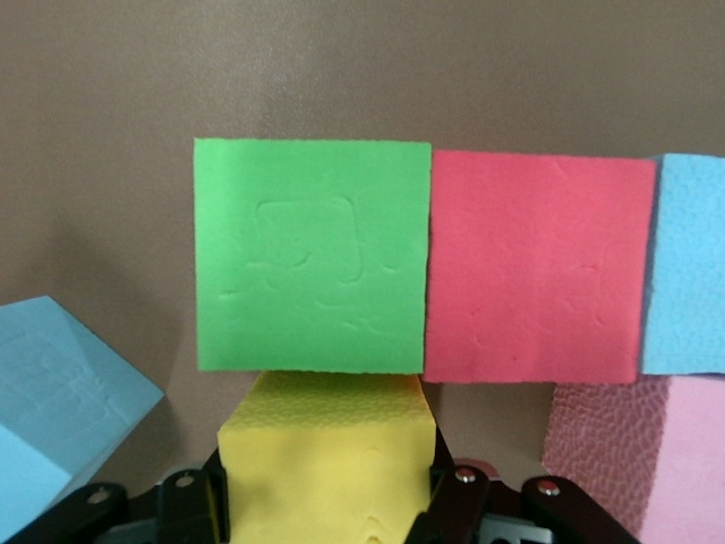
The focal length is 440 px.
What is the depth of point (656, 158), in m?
0.118
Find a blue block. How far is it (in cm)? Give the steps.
Position in the image: (685, 294)
Edges: (683, 155), (683, 373)
Apparent size = 373 − 155 = 218 px
True size ≈ 6.0 cm
Distance from the camera = focal length × true size / apparent size = 440 × 6.0 / 218 = 12.1 cm
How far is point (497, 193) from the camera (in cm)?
11.3
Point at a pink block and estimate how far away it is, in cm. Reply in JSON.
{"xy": [640, 444], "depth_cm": 13.1}
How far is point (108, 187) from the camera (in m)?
0.167
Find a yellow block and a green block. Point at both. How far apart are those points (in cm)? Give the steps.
Yellow block: pixel (325, 453), depth ≈ 11.7 cm
Green block: pixel (313, 227), depth ≈ 11.3 cm
Offset in the image plane ≈ 6.0 cm
Depth offset = 11.7 − 11.3 = 0.4 cm
Total distance = √(offset in the image plane² + depth offset²) = √(6.0² + 0.4²) = 6.0 cm
